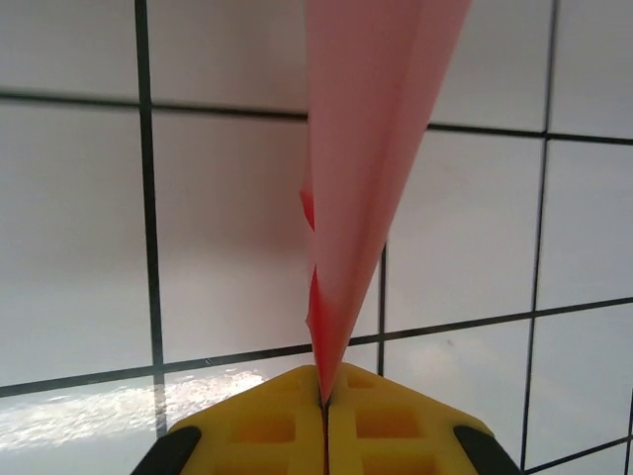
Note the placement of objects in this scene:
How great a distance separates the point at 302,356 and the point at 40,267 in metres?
0.11

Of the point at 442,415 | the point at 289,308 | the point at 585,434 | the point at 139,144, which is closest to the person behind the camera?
the point at 442,415

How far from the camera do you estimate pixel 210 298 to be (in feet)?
0.51

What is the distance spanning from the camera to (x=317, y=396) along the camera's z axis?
0.07 m

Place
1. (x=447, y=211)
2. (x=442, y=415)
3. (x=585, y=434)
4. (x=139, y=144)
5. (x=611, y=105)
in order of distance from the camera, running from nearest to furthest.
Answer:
(x=442, y=415) < (x=139, y=144) < (x=447, y=211) < (x=611, y=105) < (x=585, y=434)

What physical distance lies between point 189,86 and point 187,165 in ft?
0.10

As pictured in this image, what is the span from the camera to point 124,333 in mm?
147

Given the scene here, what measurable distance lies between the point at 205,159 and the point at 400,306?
0.367 feet

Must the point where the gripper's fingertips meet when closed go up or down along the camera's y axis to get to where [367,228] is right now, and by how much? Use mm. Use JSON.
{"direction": "up", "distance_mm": 37}

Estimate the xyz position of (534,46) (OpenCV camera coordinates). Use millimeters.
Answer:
(113, -102, 201)

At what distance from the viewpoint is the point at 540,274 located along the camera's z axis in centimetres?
22.2

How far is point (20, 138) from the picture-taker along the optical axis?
128 mm

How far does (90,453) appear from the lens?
147 millimetres

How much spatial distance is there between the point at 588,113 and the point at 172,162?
227mm

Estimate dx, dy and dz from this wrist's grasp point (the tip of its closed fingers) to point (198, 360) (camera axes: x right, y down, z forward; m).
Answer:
(-0.050, 0.014, 0.065)

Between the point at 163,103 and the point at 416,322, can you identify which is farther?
the point at 416,322

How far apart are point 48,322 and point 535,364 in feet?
0.81

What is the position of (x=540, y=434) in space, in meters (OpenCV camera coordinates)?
(0.138, 0.119, 0.238)

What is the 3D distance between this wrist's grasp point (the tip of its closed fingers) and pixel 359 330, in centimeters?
9.2

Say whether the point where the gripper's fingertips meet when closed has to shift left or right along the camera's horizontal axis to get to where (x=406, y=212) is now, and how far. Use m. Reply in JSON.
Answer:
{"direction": "right", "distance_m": 0.040}

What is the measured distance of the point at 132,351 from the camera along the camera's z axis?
0.487 ft

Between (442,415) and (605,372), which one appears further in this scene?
(605,372)

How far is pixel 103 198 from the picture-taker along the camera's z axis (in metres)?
0.14

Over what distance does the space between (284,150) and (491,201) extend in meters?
0.11

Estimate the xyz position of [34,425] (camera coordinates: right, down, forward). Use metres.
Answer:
(-0.102, 0.066, 0.140)

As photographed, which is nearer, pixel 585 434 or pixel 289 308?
pixel 289 308

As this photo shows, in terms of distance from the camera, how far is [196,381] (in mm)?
159
